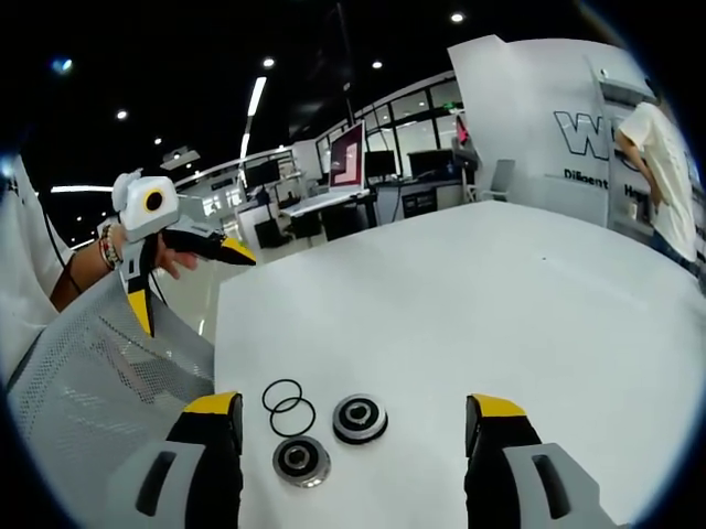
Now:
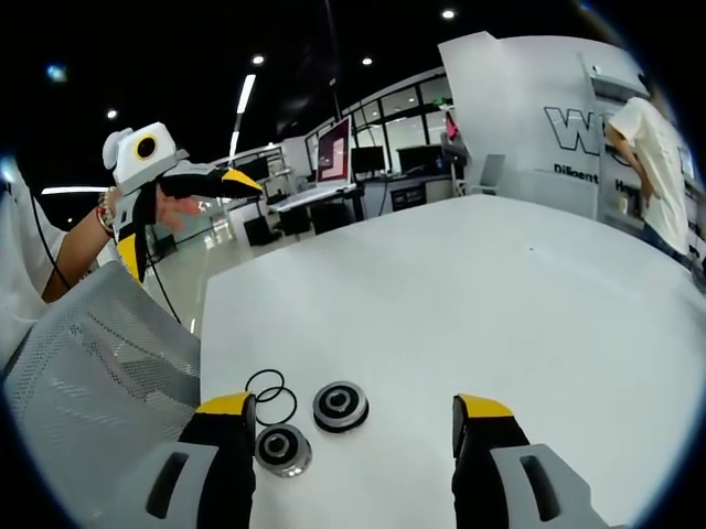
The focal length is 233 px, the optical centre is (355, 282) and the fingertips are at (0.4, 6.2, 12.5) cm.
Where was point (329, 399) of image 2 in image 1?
[349, 411]
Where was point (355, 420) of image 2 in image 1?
[375, 432]
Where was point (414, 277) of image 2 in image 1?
[429, 286]
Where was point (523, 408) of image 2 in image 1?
[534, 411]
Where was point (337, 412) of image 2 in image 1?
[357, 425]
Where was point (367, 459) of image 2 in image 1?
[386, 470]
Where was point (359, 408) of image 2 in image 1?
[378, 421]
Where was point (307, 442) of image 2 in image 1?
[326, 454]
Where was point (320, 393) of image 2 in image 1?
[340, 406]
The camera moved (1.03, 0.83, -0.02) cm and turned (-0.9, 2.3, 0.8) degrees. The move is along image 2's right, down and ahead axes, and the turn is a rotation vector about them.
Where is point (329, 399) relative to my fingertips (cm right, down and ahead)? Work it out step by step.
Match in image 1: (349, 411)
Lens distortion: too large to triangulate
Depth by eye ≈ 16.4 cm
Right of the camera ≈ -2.0 cm
Down from the camera ≈ 9.0 cm
From the fingertips = (right, down, depth) - fingertips = (-2.0, 9.0, 16.4) - (0.4, 6.2, 12.5) = (-2.4, 2.8, 3.9) cm
If I closed now, would that point be between the fingertips? no
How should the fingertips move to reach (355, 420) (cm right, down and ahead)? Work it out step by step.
Match in image 1: (375, 432)
Lens distortion: too large to triangulate
Depth by eye ≈ 15.0 cm
Right of the camera ≈ 0.1 cm
Down from the camera ≈ 10.1 cm
From the fingertips = (right, down, depth) - fingertips = (0.1, 10.1, 15.0) - (0.4, 6.2, 12.5) = (-0.3, 3.9, 2.5) cm
If I closed now, would that point be between the fingertips? no
